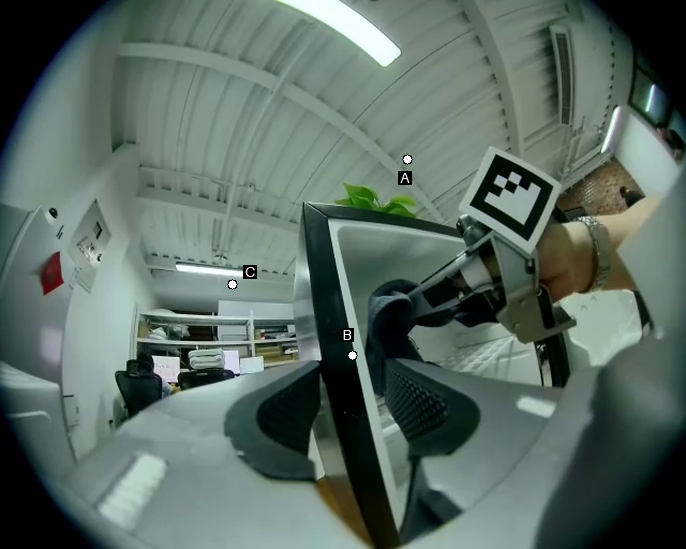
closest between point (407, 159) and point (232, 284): Point (407, 159)
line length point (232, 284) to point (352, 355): 4.08 metres
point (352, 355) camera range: 0.10 metres
